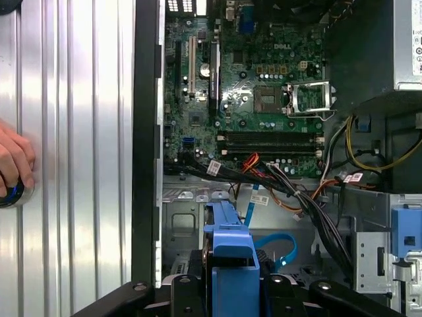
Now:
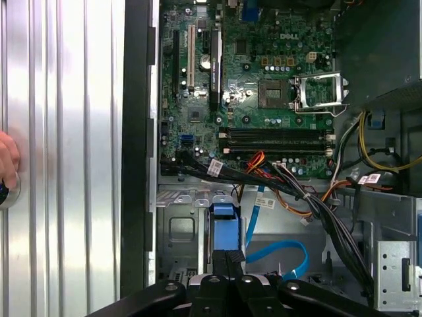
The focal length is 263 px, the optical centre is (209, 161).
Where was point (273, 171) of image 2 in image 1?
[267, 171]
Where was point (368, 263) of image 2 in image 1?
[350, 253]
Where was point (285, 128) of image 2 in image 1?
[279, 131]
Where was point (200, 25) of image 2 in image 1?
[200, 36]
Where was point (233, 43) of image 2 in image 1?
[231, 53]
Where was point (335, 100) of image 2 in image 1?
[324, 106]
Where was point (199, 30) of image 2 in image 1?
[199, 41]
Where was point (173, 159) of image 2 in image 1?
[176, 160]
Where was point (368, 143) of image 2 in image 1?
[356, 145]
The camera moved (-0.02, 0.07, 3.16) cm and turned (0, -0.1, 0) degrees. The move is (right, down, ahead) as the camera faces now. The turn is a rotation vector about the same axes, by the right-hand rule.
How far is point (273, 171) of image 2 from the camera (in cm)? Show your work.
Same point in image 1: (267, 171)
Lens distortion: small
Without the rotation = (267, 171) rotated by (0, 0.1, 0) degrees = (267, 171)
Shift in x = 267 - 273 = -6 px, too small to triangulate
Depth by eye: about 32.1 cm
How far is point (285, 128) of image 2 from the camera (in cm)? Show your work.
Same point in image 1: (279, 131)
Lens distortion: small
Without the rotation = (279, 131) rotated by (0, 0.1, 0) degrees = (279, 131)
Shift in x = 279 - 285 = -6 px, too small to triangulate
Depth by eye: about 37.0 cm
